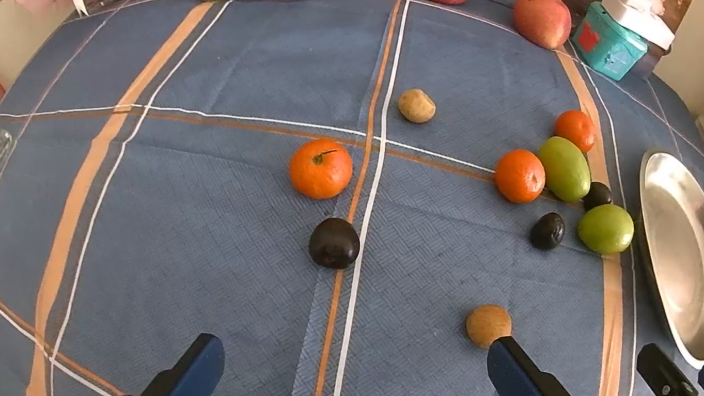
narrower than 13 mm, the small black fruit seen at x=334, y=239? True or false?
false

